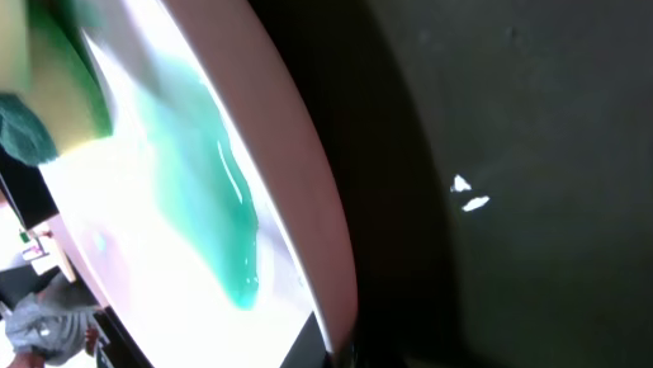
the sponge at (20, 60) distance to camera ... 11 centimeters
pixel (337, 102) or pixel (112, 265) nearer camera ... pixel (337, 102)
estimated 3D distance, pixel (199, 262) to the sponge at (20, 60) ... 8 centimeters
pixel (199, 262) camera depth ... 15 centimeters
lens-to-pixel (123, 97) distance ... 14 centimeters
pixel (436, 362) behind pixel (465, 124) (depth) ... 3 centimeters
